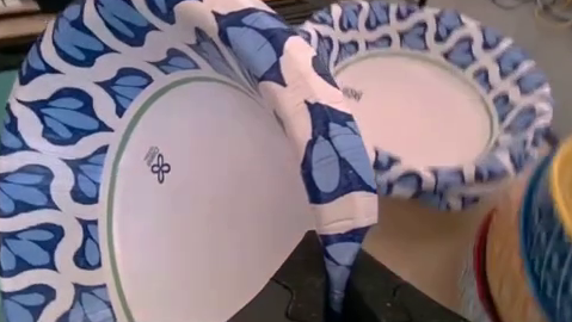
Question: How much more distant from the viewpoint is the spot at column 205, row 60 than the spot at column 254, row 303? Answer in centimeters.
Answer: 8.1

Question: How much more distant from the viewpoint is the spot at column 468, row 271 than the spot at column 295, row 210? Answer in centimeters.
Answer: 8.9

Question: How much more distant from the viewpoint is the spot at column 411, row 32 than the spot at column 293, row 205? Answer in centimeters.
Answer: 21.5

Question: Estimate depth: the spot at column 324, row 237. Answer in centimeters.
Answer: 8.1

